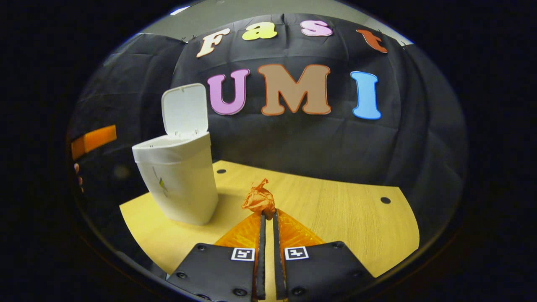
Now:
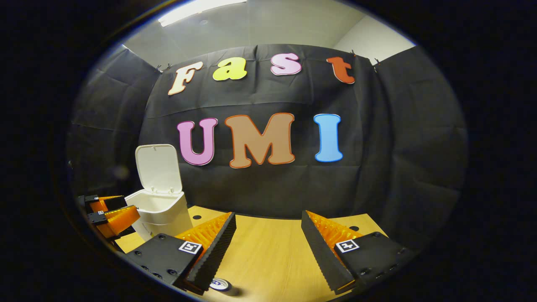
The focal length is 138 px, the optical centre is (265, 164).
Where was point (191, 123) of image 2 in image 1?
[222, 76]
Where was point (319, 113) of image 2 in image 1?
[356, 70]
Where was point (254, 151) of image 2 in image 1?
[288, 98]
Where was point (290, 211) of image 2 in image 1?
[321, 169]
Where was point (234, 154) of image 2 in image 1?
[267, 101]
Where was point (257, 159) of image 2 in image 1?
[291, 107]
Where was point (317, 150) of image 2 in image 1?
[355, 105]
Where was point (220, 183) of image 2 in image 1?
[250, 133]
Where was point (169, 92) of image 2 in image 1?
[198, 55]
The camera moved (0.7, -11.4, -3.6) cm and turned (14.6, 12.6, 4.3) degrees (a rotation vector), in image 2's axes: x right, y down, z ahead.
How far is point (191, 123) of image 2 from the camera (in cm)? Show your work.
Same point in image 1: (222, 76)
Lens distortion: too large to triangulate
Depth ≈ 75.7 cm
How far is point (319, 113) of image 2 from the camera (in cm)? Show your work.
Same point in image 1: (356, 70)
Lens distortion: too large to triangulate
Depth ≈ 66.3 cm
